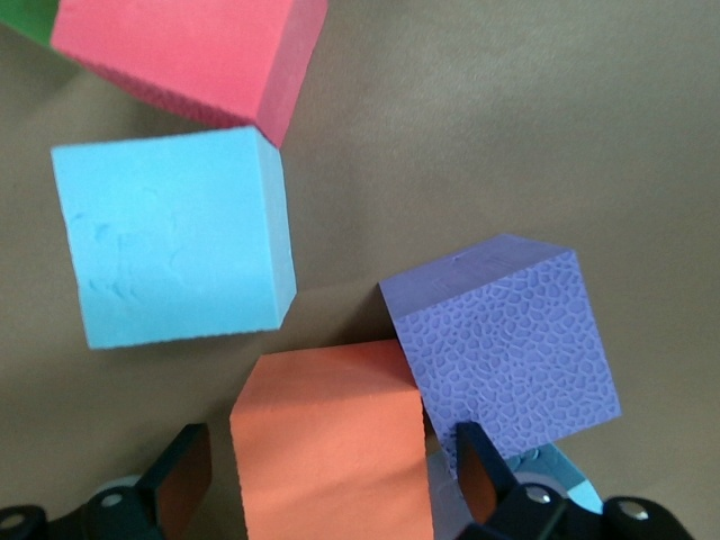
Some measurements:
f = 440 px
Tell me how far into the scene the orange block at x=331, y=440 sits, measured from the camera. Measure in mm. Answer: 141 mm.
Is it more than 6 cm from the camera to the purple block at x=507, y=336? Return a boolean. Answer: True
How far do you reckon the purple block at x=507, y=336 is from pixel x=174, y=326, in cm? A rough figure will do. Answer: 10 cm.
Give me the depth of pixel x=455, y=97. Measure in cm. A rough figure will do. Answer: 19 cm.
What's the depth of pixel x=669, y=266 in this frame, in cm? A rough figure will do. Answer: 20 cm.
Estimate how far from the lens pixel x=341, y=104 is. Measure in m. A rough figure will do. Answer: 0.18 m.
